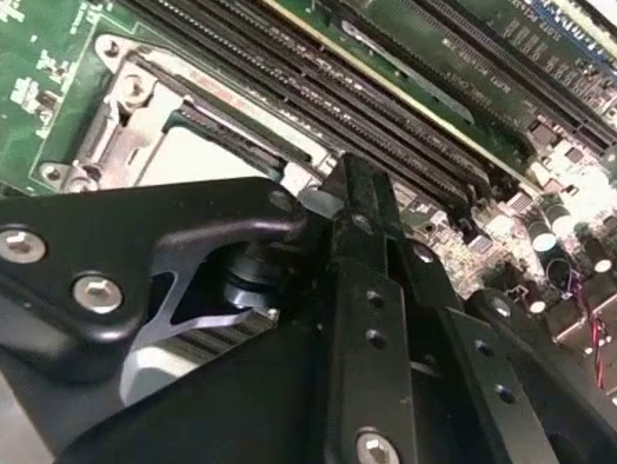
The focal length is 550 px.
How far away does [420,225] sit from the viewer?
0.681ft

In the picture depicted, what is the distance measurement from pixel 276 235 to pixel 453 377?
1.63 inches

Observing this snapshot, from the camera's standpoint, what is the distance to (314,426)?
0.068 metres

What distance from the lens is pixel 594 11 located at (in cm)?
9.3

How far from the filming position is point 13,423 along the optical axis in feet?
0.220

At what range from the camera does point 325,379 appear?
0.074m

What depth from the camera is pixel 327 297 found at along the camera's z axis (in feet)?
0.303

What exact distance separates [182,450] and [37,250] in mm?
33

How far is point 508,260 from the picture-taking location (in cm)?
21.5

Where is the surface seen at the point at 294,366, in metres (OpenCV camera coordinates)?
(-0.002, 0.020, 0.081)

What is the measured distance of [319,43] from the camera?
0.537 ft

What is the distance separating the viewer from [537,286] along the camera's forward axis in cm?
21.7

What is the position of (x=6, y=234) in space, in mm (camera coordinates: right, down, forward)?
(-40, 0, 73)

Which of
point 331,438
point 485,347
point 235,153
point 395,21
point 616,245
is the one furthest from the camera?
point 616,245

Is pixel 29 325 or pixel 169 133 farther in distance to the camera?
pixel 169 133

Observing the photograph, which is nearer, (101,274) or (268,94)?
(101,274)

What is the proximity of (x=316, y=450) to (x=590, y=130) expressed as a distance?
149 mm

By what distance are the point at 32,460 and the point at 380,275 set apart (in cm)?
6.0

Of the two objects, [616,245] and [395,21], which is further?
[616,245]

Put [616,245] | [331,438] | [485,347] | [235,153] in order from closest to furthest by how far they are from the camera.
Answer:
[331,438], [485,347], [235,153], [616,245]

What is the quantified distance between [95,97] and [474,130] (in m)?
0.125

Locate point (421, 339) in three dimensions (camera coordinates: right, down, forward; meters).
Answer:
(0.021, 0.020, 0.101)

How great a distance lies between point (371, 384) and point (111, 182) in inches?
5.92
